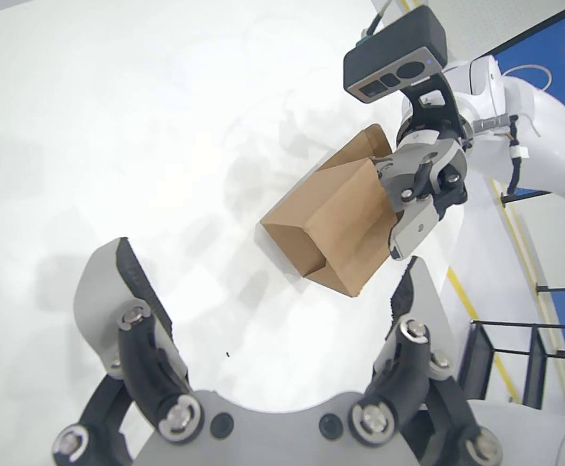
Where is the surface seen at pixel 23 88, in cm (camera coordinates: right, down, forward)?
(-17.3, -9.8, 15.9)

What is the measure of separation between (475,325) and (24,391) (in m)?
2.50

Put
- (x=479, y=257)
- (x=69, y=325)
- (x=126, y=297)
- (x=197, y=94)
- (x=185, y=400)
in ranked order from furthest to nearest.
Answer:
(x=479, y=257) > (x=197, y=94) > (x=69, y=325) > (x=126, y=297) > (x=185, y=400)

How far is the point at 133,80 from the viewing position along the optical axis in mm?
205

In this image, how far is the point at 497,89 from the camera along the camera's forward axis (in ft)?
0.84

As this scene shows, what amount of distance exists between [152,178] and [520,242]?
396.8 centimetres

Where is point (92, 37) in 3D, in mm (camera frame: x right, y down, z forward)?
(-147, -153, 190)

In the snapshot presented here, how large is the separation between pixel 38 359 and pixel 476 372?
2.41 m

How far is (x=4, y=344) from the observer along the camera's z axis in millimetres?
131

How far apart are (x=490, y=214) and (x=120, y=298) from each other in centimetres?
334.7

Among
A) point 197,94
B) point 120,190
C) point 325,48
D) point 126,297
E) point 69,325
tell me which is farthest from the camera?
point 325,48

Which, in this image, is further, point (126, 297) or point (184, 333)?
point (184, 333)

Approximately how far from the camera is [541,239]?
9.087 feet

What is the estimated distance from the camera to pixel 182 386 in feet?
0.21

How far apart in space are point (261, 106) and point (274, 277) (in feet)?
0.60

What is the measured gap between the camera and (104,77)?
0.19 m

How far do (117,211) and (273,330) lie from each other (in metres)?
0.17

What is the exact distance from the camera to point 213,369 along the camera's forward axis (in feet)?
0.67

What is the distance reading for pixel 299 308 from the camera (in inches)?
10.58

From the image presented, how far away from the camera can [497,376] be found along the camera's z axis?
2.00 m

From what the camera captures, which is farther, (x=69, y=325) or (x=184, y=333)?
(x=184, y=333)

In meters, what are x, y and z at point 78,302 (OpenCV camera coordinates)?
(-0.061, 0.021, 0.073)

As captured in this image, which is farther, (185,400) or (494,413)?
(494,413)
